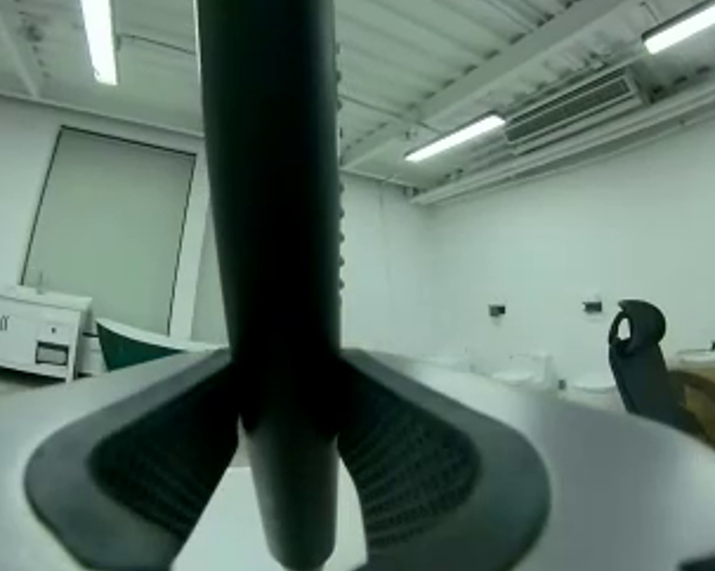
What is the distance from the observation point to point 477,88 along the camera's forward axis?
2.539 m

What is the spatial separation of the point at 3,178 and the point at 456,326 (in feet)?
17.821

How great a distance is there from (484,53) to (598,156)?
1663 mm

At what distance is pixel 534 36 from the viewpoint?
2.058m

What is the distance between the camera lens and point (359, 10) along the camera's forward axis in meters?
1.889

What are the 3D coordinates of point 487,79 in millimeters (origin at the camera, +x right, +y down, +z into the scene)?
(1085, -1527, 2456)

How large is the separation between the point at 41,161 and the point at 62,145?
11.39 inches

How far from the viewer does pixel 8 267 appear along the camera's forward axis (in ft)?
8.056

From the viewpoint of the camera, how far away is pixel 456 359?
427.1cm

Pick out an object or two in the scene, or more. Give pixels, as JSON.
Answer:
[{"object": "handle", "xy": [267, 244]}]

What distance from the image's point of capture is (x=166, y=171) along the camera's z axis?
3315mm

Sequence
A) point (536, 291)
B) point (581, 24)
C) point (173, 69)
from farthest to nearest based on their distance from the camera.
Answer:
1. point (536, 291)
2. point (173, 69)
3. point (581, 24)

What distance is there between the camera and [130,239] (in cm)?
315.8

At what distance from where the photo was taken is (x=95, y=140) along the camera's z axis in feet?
9.402

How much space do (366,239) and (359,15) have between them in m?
2.932

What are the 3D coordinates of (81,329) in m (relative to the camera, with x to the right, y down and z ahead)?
(-2.378, 0.539, 2.676)

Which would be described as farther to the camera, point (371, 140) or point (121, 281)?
point (371, 140)

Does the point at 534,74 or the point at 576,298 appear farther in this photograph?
the point at 576,298
